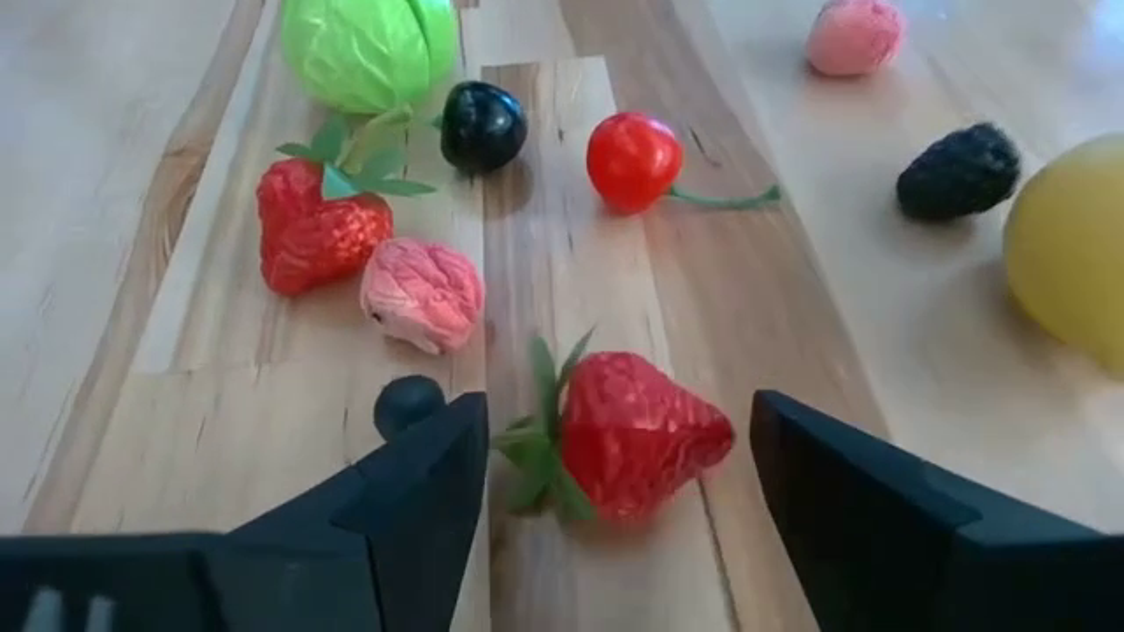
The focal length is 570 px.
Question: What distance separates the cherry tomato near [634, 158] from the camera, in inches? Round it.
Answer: 6 in

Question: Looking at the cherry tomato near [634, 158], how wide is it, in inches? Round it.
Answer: 1 in

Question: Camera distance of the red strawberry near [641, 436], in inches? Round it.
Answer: 4 in

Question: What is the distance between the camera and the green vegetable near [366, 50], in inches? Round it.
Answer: 6 in

